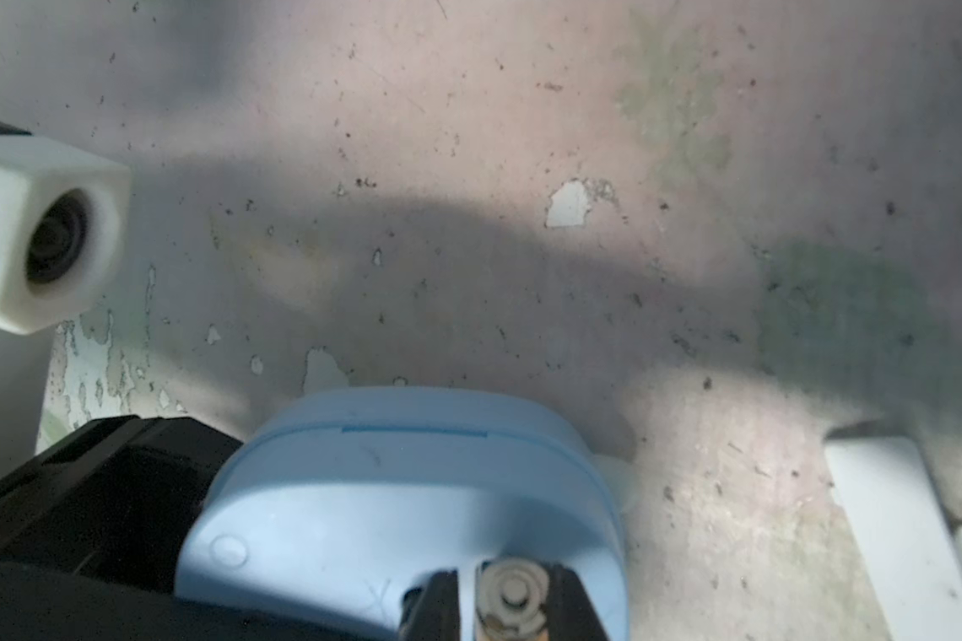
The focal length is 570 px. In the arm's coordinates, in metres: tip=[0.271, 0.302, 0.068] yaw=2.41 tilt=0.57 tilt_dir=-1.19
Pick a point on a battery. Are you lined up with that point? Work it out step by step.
Battery: at (512, 629)
Going straight down, the gripper lands at: (601, 445)
Gap right in the picture ≈ 0.011 m (measured parallel to the ground, though from here the point appears left of the landing spot)
Gap up in the picture ≈ 0.009 m (measured parallel to the ground, though from here the point appears below the landing spot)
Picture right, in the arm's axes = (cos(yaw), sin(yaw)) = (cos(2.41), sin(2.41)) = (-0.744, 0.668)
Picture up, in the arm's axes = (-sin(yaw), cos(yaw)) = (-0.668, -0.744)
Move = gap right × picture right + gap up × picture up = 0.011 × (-0.744, 0.668) + 0.009 × (-0.668, -0.744) = (-0.014, 0.001) m
Goal = tip + move = (0.271, 0.302) + (-0.014, 0.001) = (0.257, 0.303) m
Distance to move = √((-0.014)² + 0.001²) = 0.014 m
Lined up (within 0.02 m)? 0.014 < 0.02, so yes
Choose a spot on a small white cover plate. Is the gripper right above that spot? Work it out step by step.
Small white cover plate: at (916, 568)
Going straight down, the gripper lands at: (601, 445)
Gap right in the picture ≈ 0.064 m
Gap up in the picture ≈ -0.007 m
Picture right, in the arm's axes = (cos(yaw), sin(yaw)) = (cos(2.41), sin(2.41)) = (-0.744, 0.668)
Picture up, in the arm's axes = (-sin(yaw), cos(yaw)) = (-0.668, -0.744)
Move = gap right × picture right + gap up × picture up = 0.064 × (-0.744, 0.668) + (-0.007) × (-0.668, -0.744) = (-0.043, 0.048) m
Goal = tip + move = (0.271, 0.302) + (-0.043, 0.048) = (0.228, 0.350) m
Distance to move = √((-0.043)² + 0.048²) = 0.064 m
Lined up (within 0.02 m)? 0.064 ≥ 0.02, so no
